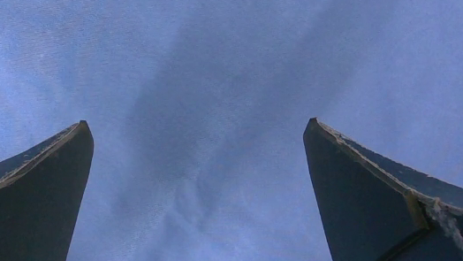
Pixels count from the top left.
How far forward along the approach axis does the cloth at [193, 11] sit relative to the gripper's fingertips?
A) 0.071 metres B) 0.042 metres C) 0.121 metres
A
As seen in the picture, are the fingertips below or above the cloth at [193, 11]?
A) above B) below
B
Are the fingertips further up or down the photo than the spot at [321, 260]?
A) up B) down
A
